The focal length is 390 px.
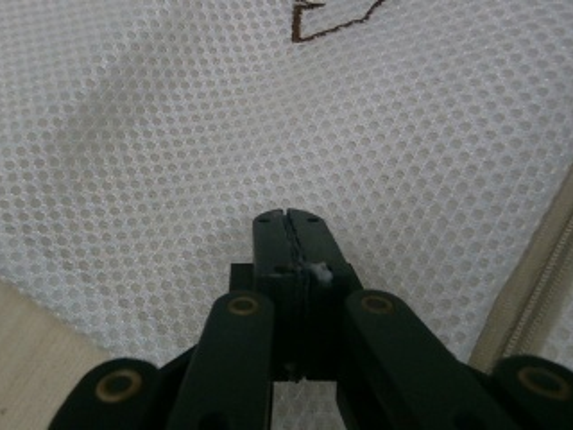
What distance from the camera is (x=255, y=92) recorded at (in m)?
0.142

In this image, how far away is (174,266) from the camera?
0.124 m

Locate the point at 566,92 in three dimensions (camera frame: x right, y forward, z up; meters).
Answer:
(0.094, 0.139, 0.041)

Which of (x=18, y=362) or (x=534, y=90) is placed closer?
(x=18, y=362)

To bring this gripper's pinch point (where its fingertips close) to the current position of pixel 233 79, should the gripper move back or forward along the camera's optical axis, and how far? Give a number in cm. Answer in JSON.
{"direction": "forward", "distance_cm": 2.8}

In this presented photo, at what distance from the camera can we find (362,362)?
66 mm

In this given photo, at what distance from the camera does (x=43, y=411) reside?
0.114 metres

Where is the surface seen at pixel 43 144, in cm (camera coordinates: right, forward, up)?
(-8.3, 12.6, 2.4)

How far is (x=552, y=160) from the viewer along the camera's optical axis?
134 mm

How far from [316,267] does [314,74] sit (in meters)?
0.089

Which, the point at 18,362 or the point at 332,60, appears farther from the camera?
the point at 332,60

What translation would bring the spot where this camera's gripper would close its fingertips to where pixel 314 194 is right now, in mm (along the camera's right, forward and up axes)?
(9, 19, 14)

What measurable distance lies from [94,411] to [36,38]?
0.145m

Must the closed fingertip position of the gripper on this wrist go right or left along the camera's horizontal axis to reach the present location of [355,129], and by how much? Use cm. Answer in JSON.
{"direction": "right", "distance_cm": 2.4}

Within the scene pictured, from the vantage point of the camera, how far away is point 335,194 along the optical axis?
13.3 cm

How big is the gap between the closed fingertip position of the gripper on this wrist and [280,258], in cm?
3.0

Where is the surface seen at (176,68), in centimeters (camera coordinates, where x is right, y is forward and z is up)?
(-4.0, 13.9, 5.3)

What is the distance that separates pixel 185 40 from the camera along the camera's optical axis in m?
0.140

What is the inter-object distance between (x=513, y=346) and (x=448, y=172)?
5.8 cm

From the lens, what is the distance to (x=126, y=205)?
12.9cm

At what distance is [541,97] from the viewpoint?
13.9cm

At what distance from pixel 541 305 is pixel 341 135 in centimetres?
8.3

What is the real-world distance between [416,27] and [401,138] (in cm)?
4.5

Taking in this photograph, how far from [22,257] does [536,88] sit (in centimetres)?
18.2
